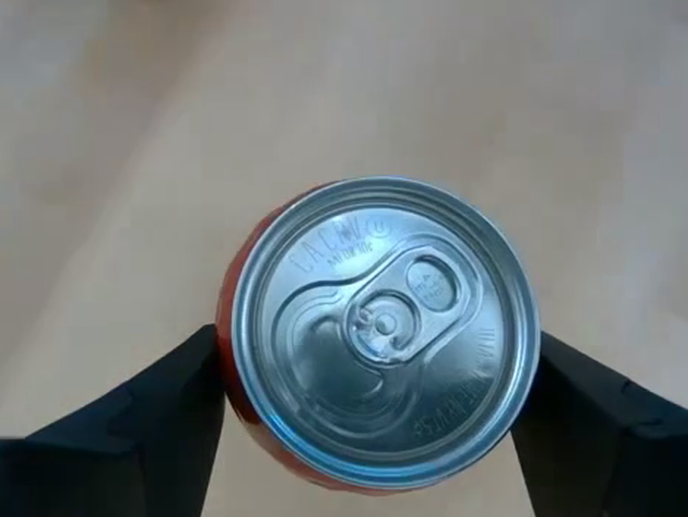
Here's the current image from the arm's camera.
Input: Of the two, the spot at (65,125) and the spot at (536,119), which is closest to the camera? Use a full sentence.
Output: Of the spot at (65,125) and the spot at (536,119), the one in front from the camera's view is the spot at (65,125).
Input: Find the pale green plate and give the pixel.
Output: I can't tell, because I don't see any pale green plate.
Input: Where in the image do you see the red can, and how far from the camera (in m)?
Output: (380,329), 0.082 m
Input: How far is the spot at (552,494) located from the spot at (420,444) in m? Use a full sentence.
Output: The vector from the spot at (552,494) to the spot at (420,444) has a length of 0.022 m.
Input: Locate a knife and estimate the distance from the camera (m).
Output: I don't see the knife anywhere in the frame.
